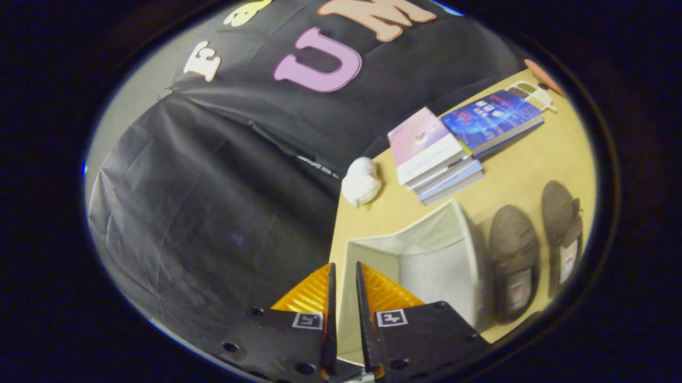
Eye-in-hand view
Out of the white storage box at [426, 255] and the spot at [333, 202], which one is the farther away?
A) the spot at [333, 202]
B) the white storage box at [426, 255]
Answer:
A)
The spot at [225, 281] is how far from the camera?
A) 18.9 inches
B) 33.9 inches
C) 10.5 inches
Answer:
A)
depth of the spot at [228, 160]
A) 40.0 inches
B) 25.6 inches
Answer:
B)
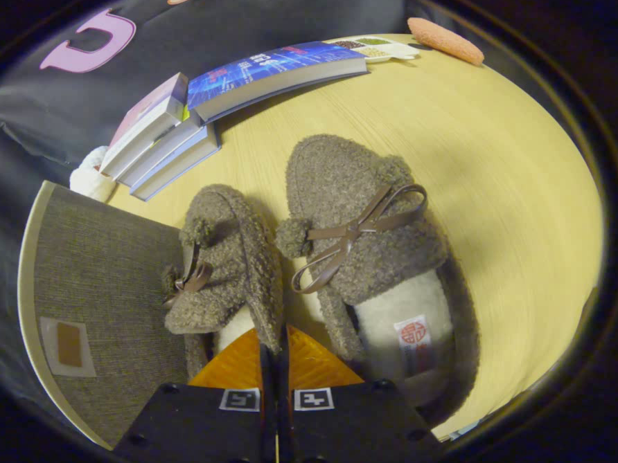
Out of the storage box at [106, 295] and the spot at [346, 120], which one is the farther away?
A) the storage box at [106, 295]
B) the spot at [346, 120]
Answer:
B)
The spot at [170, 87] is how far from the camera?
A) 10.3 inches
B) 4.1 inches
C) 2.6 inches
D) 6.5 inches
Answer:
A)
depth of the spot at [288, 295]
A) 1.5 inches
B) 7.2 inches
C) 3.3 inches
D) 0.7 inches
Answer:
B)
